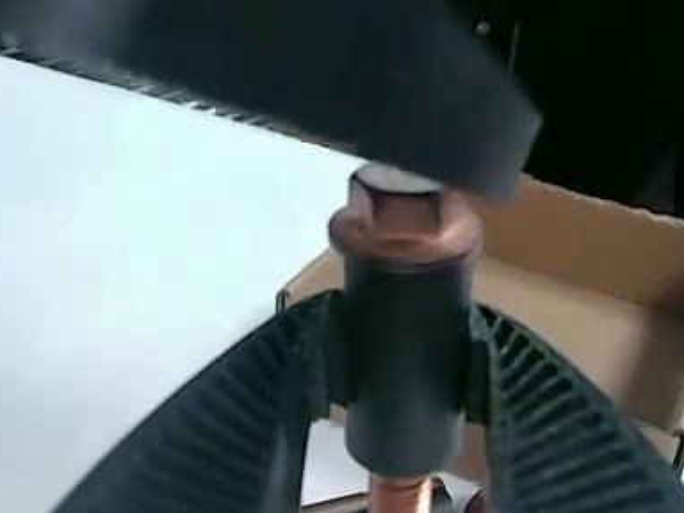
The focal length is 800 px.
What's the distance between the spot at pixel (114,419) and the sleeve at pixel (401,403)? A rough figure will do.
~20 cm.
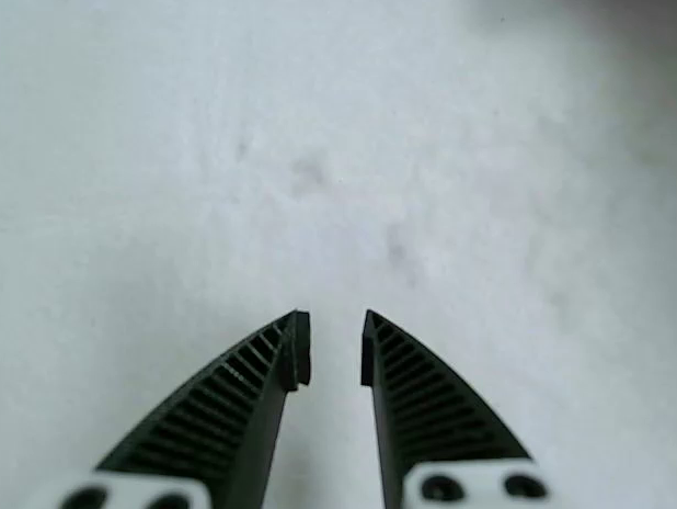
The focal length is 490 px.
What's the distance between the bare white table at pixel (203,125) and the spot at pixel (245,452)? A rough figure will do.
~17 cm.
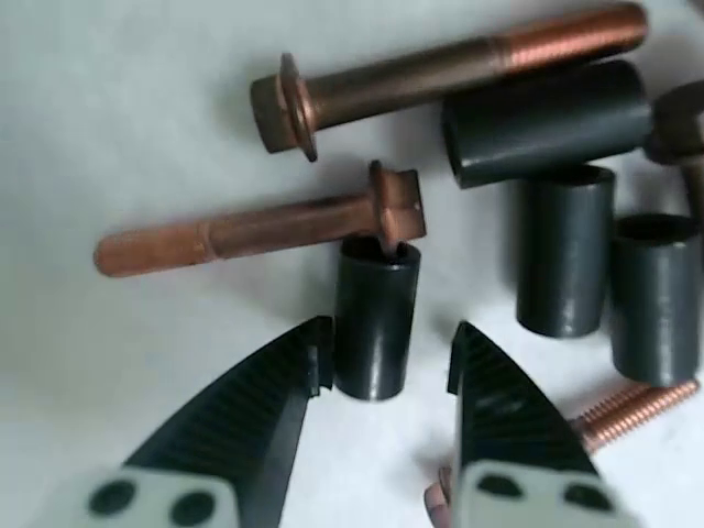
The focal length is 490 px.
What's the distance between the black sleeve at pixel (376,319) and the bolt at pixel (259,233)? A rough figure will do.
~4 cm.
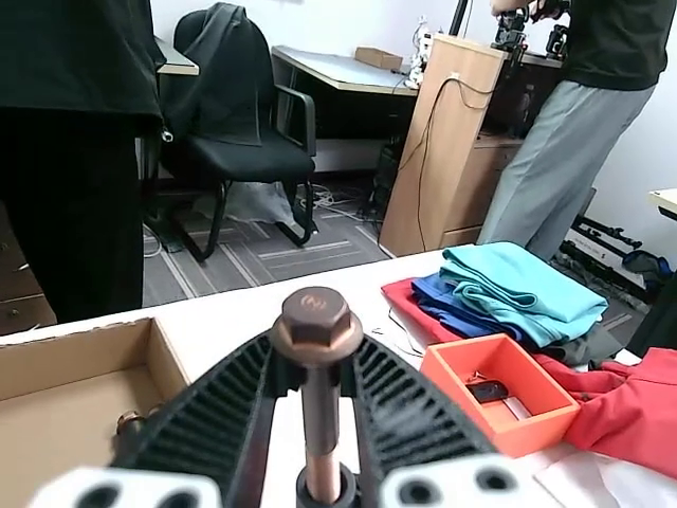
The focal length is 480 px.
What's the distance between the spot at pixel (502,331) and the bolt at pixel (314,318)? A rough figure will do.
~44 cm.
